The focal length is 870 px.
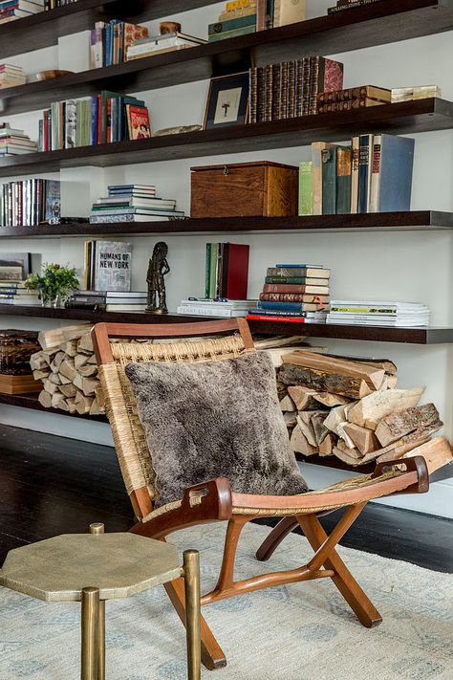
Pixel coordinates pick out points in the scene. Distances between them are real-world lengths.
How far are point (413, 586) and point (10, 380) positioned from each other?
8.94ft

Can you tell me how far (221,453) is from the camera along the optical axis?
7.42 feet

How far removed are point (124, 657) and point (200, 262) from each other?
2407 millimetres

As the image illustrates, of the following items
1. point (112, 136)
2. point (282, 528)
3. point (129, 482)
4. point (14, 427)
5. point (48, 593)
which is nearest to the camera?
point (48, 593)

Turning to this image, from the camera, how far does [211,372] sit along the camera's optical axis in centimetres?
241

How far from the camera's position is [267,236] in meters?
3.92

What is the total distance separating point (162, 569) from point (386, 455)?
174 cm

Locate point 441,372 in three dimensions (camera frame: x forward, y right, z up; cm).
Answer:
(336, 83, -13)

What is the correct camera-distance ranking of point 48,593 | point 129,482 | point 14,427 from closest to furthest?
1. point 48,593
2. point 129,482
3. point 14,427

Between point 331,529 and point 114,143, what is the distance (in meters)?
2.11

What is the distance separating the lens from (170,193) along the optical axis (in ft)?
14.2

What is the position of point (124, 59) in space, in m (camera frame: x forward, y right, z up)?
(4.23, -0.50, 1.36)

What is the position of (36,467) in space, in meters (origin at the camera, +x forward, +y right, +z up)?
(4.06, -0.89, -0.59)

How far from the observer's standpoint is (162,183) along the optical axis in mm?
4371

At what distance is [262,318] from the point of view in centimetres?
352

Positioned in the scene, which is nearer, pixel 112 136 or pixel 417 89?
pixel 417 89

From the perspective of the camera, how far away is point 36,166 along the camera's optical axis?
4.83 metres

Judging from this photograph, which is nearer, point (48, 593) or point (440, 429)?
point (48, 593)

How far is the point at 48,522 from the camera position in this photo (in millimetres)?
3193

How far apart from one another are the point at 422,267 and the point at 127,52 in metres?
1.79

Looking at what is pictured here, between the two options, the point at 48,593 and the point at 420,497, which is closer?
the point at 48,593

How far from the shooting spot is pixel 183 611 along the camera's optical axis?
81.3 inches

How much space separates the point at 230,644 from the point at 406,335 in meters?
1.38
